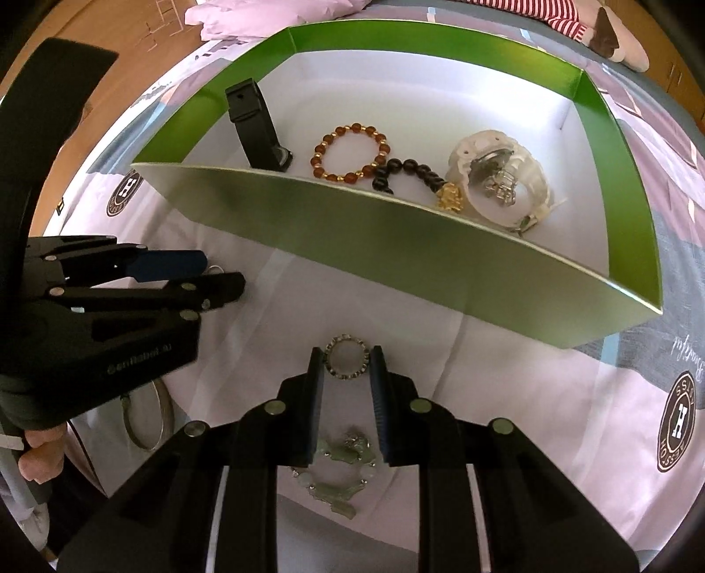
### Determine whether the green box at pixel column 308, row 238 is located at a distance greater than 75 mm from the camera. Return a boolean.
true

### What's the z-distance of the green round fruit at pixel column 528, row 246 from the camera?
not in view

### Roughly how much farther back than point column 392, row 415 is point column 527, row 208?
around 66 mm

